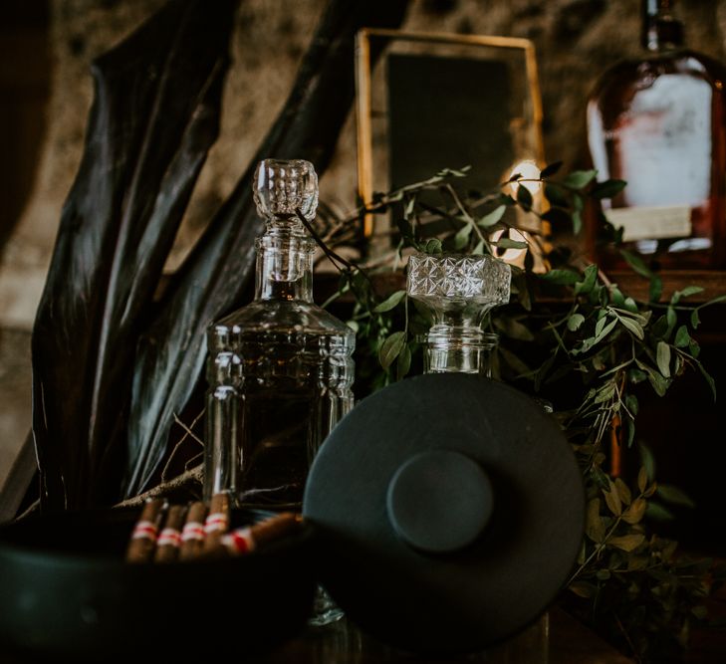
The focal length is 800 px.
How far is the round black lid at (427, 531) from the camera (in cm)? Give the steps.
Edges: (303, 512), (585, 512)
True span ≈ 19.9 cm
Apparent span = 585 − 303 = 282 px
Depth = focal length × true span / apparent span = 800 × 19.9 / 282 = 56.5 cm
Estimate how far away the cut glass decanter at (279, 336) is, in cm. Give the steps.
Edges: (287, 161), (276, 510)
True span ≈ 30.3 cm
Apparent span = √((287 − 276)² + (510 − 161)²) = 349 px
Depth = focal length × true span / apparent span = 800 × 30.3 / 349 = 69.5 cm
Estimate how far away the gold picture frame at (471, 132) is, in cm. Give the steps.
Edges: (356, 121), (542, 121)
True span ≈ 23.7 cm
Apparent span = 542 − 356 = 186 px
Depth = focal length × true span / apparent span = 800 × 23.7 / 186 = 101.9 cm
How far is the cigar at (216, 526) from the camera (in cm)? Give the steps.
Edges: (219, 493), (215, 549)
True span ≈ 3.8 cm
Apparent span = √((219 − 215)² + (549 − 493)²) = 56 px
Depth = focal length × true span / apparent span = 800 × 3.8 / 56 = 54.3 cm
